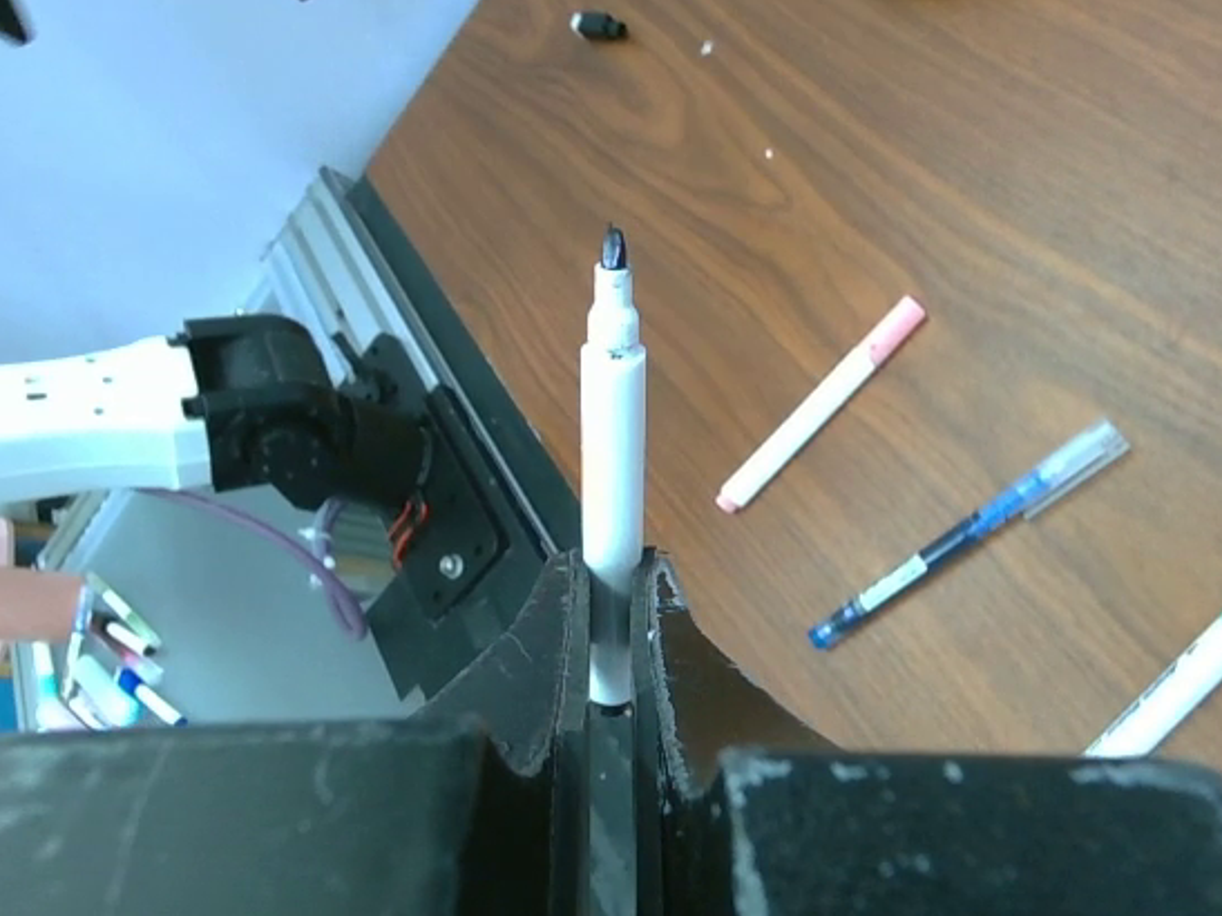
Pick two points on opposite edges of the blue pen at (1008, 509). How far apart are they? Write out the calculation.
True size ≈ 13.9 cm
Edge pixels: (817, 646), (1117, 432)
Apparent size = √((1117 − 817)² + (646 − 432)²) = 369 px
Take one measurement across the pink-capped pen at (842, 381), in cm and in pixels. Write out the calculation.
True size ≈ 12.2 cm
Edge pixels: (721, 507), (919, 303)
Apparent size = √((919 − 721)² + (507 − 303)²) = 284 px
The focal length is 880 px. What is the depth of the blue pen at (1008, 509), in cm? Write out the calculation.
Depth = focal length × true size ÷ apparent size = 880 × 13.9 ÷ 369 = 33.1 cm
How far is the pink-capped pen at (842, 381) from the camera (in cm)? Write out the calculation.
Depth = focal length × true size ÷ apparent size = 880 × 12.2 ÷ 284 = 37.8 cm
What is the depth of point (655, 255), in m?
0.472
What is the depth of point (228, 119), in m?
0.637
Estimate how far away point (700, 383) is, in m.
0.437
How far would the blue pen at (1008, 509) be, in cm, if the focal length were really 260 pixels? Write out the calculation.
Depth = focal length × true size ÷ apparent size = 260 × 13.9 ÷ 369 = 9.8 cm
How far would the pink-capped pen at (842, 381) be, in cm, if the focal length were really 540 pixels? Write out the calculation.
Depth = focal length × true size ÷ apparent size = 540 × 12.2 ÷ 284 = 23.2 cm
